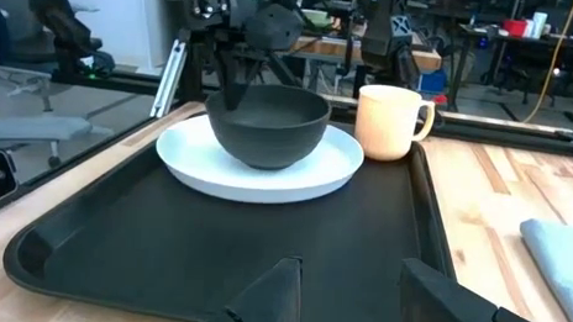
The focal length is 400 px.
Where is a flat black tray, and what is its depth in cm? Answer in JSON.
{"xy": [236, 258], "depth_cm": 34.9}
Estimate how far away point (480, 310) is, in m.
0.07
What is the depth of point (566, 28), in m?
3.36
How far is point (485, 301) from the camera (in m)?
0.08
